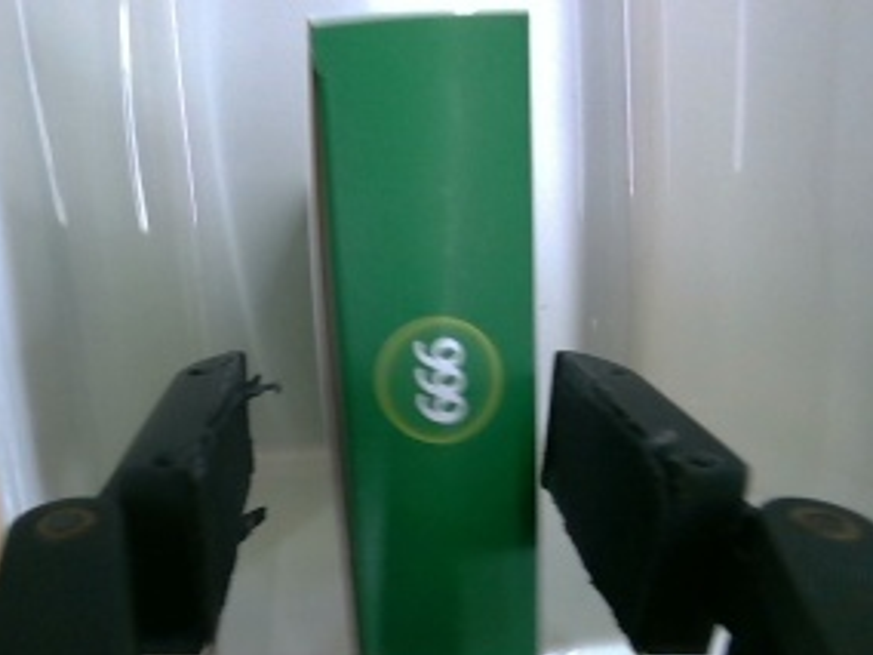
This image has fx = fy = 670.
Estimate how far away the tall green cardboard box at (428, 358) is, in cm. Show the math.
Actual span ≈ 2.8 cm
Edge pixels: (334, 360), (534, 356)
Span in pixels = √((534 - 334)² + (360 - 356)²) = 200 px
Depth = focal length · actual span / span in pixels = 670 · 2.8 / 200 = 9.4 cm
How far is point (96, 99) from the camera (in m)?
0.21
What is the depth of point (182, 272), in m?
0.23
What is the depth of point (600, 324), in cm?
23.5
